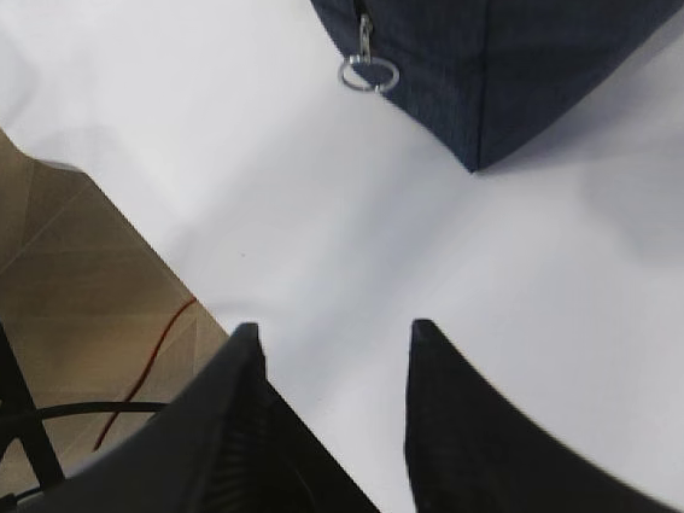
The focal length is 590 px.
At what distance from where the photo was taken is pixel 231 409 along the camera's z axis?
0.281 ft

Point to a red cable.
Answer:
(151,359)

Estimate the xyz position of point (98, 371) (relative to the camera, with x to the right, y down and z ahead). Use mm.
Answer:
(-493, 232, 1210)

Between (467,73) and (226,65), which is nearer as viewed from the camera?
(467,73)

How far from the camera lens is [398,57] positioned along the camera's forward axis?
0.274m

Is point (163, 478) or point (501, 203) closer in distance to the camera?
point (163, 478)

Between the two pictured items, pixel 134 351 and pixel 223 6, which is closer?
pixel 223 6

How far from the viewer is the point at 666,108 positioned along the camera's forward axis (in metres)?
0.313

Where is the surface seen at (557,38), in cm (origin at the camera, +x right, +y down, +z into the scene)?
(8.2, -8.3, 22.4)

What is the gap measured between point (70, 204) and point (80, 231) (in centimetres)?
7.3

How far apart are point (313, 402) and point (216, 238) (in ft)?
0.381

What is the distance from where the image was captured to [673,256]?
11.58 inches

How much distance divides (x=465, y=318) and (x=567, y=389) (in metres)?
0.059

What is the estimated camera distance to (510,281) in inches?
12.25

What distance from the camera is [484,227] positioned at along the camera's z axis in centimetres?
32.2

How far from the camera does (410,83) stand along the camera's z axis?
294mm

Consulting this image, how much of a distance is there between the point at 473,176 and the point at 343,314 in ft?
0.346

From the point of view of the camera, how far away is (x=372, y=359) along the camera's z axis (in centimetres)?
32.0
